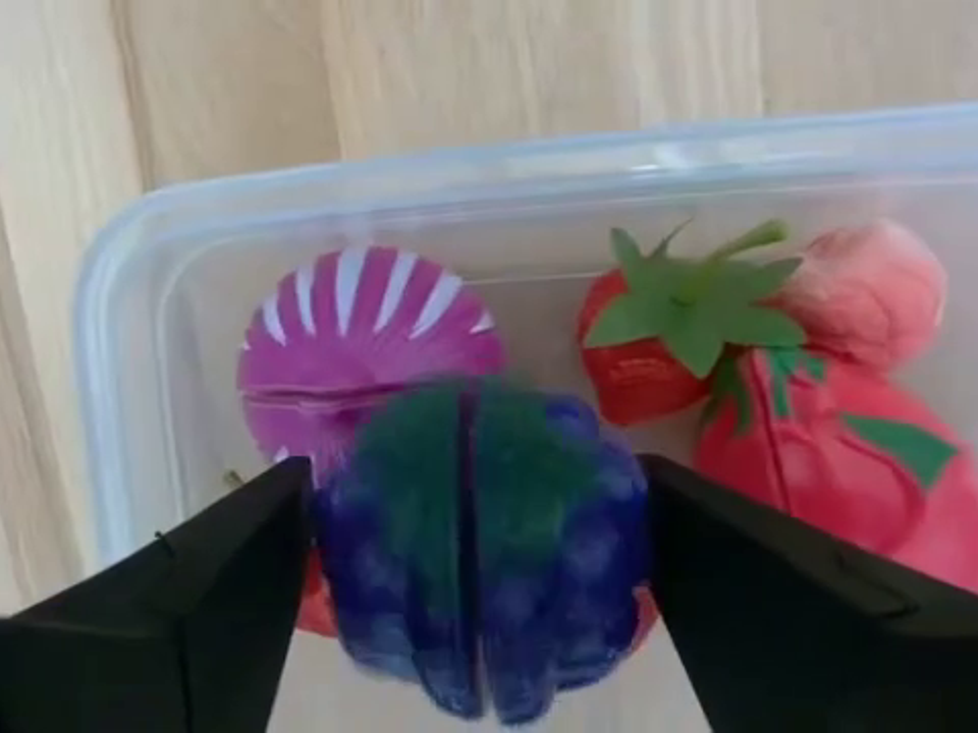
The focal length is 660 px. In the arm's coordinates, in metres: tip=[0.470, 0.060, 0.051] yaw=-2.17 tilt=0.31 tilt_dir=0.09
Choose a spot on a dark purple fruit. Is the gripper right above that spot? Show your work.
Dark purple fruit: at (479, 548)
Where the gripper would land: (469, 482)
Error right in the image ≈ 0.004 m
Error up in the image ≈ -0.001 m
Image right, in the arm's axes = (cos(yaw), sin(yaw)) = (cos(-2.17), sin(-2.17)) = (-0.564, -0.826)
Image up, in the arm's axes = (-sin(yaw), cos(yaw)) = (0.826, -0.564)
Move = error right × image right + error up × image up = 0.004 × (-0.564, -0.826) + (-0.001) × (0.826, -0.564) = (-0.003, -0.003) m
New position = tip + move = (0.470, 0.060) + (-0.003, -0.003) = (0.467, 0.057) m
Length of the move = √((-0.003)² + (-0.003)²) = 0.004 m
Lined up (within 0.02 m)? 0.004 < 0.02, so yes
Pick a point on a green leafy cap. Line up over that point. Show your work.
Green leafy cap: at (663, 334)
Where the gripper would land: (469, 482)
Error right in the image ≈ 0.032 m
Error up in the image ≈ 0.023 m
Image right, in the arm's axes = (cos(yaw), sin(yaw)) = (cos(-2.17), sin(-2.17)) = (-0.564, -0.826)
Image up, in the arm's axes = (-sin(yaw), cos(yaw)) = (0.826, -0.564)
Move = error right × image right + error up × image up = 0.032 × (-0.564, -0.826) + 0.023 × (0.826, -0.564) = (0.001, -0.039) m
New position = tip + move = (0.470, 0.060) + (0.001, -0.039) = (0.471, 0.021) m
Length of the move = √(0.001² + (-0.039)²) = 0.039 m
Lined up before moving (within 0.02 m)? 0.039 ≥ 0.02, so no
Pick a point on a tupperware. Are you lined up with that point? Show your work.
Tupperware: at (139, 306)
Where the gripper would land: (469, 482)
Error right in the image ≈ -0.091 m
Error up in the image ≈ 0.027 m
Image right, in the arm's axes = (cos(yaw), sin(yaw)) = (cos(-2.17), sin(-2.17)) = (-0.564, -0.826)
Image up, in the arm's axes = (-sin(yaw), cos(yaw)) = (0.826, -0.564)
Move = error right × image right + error up × image up = -0.091 × (-0.564, -0.826) + 0.027 × (0.826, -0.564) = (0.074, 0.060) m
New position = tip + move = (0.470, 0.060) + (0.074, 0.060) = (0.544, 0.120) m
Length of the move = √(0.074² + 0.060²) = 0.095 m
Lined up (within 0.02 m)? 0.095 ≥ 0.02, so no
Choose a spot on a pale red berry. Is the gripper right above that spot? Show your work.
Pale red berry: at (862, 286)
Where the gripper would land: (469, 482)
Error right in the image ≈ 0.066 m
Error up in the image ≈ 0.033 m
Image right, in the arm's axes = (cos(yaw), sin(yaw)) = (cos(-2.17), sin(-2.17)) = (-0.564, -0.826)
Image up, in the arm's axes = (-sin(yaw), cos(yaw)) = (0.826, -0.564)
Move = error right × image right + error up × image up = 0.066 × (-0.564, -0.826) + 0.033 × (0.826, -0.564) = (-0.010, -0.073) m
New position = tip + move = (0.470, 0.060) + (-0.010, -0.073) = (0.460, -0.013) m
Length of the move = √((-0.010)² + (-0.073)²) = 0.074 m
Lined up (within 0.02 m)? 0.074 ≥ 0.02, so no
